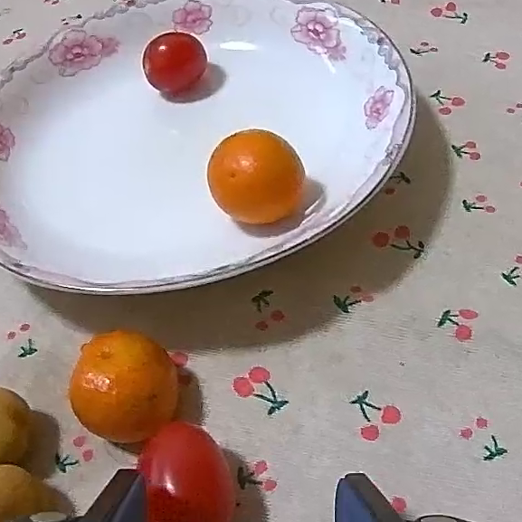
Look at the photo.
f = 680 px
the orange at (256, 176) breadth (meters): 0.033
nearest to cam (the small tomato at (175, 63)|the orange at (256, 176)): orange
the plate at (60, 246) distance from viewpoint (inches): 9.7
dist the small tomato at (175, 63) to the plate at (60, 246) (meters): 0.098
